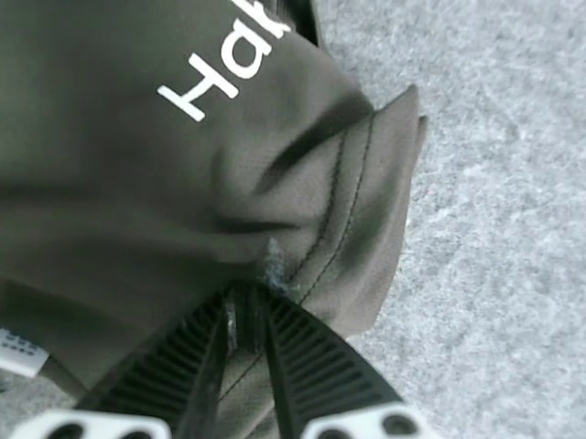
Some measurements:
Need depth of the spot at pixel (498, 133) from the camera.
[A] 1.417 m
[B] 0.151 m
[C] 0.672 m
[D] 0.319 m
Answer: [B] 0.151 m
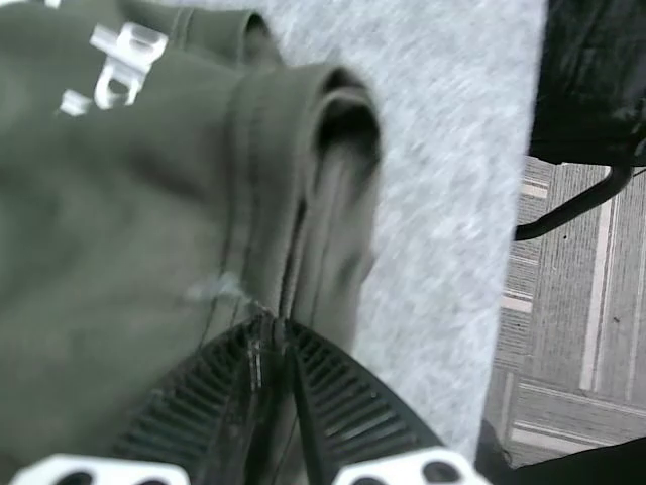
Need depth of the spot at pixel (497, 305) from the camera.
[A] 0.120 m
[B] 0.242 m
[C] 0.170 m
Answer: [C] 0.170 m
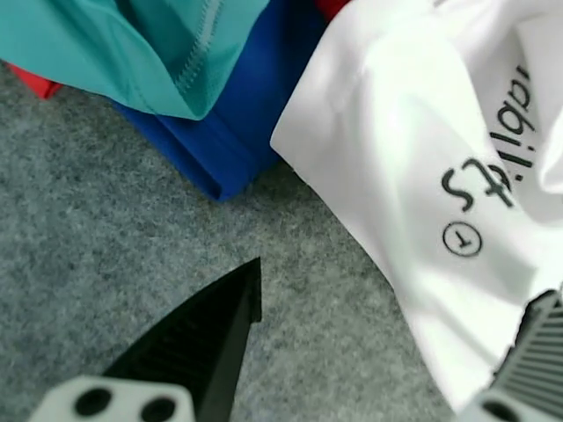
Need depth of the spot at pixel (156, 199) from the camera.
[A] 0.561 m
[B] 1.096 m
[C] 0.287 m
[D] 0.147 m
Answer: [D] 0.147 m
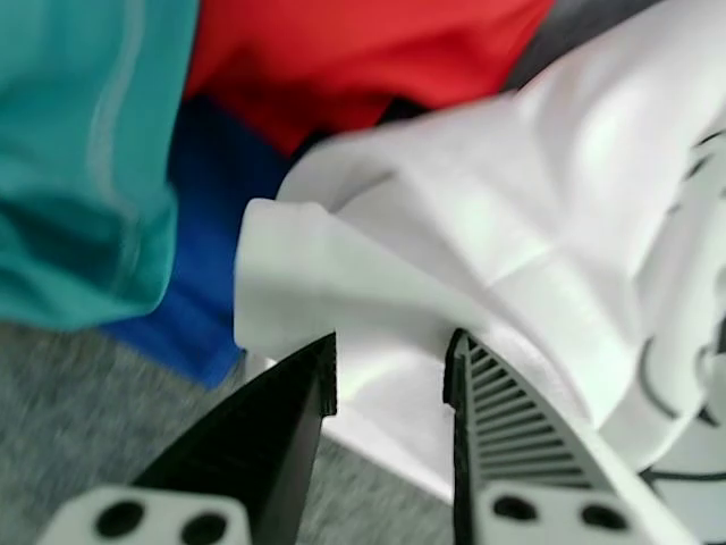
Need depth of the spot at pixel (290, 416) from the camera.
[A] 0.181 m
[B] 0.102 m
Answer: [B] 0.102 m
